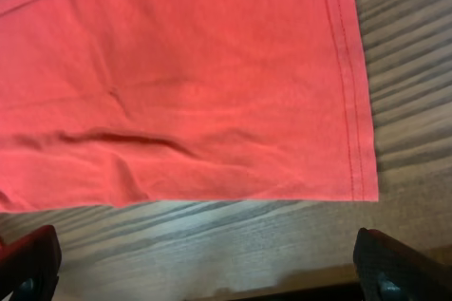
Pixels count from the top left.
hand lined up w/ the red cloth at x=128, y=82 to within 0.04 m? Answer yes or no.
no

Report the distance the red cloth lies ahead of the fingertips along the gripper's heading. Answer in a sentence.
I'd say 0.148 m.

